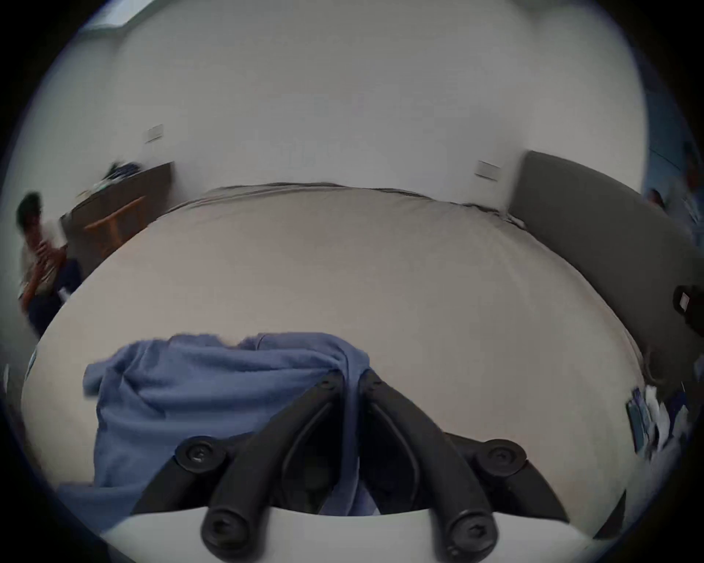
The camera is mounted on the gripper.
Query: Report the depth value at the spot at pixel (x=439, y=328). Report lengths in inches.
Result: Roughly 11.8 in.
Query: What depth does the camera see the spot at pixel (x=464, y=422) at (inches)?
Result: 7.1 in from the camera.
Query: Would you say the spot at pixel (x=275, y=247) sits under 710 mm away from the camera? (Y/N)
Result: Y.
